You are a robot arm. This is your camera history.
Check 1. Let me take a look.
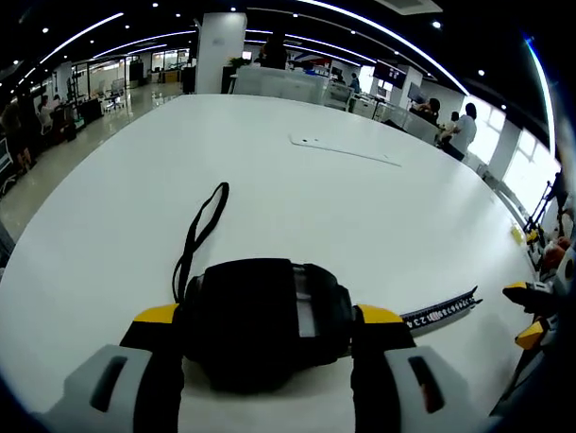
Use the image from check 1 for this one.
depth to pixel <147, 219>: 17 centimetres
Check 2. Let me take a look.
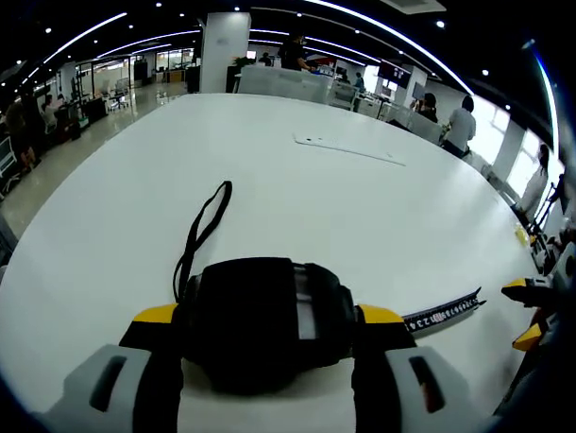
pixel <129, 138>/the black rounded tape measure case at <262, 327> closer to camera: The black rounded tape measure case at <262, 327>
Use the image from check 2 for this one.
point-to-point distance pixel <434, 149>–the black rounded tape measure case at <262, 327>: 119 centimetres
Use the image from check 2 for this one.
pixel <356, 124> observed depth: 66 centimetres
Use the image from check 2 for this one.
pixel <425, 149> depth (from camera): 71 centimetres
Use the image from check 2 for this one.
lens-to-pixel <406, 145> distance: 64 centimetres
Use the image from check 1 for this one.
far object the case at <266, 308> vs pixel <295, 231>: Pixel <295, 231>
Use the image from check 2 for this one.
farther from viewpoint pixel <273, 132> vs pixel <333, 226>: Pixel <273, 132>
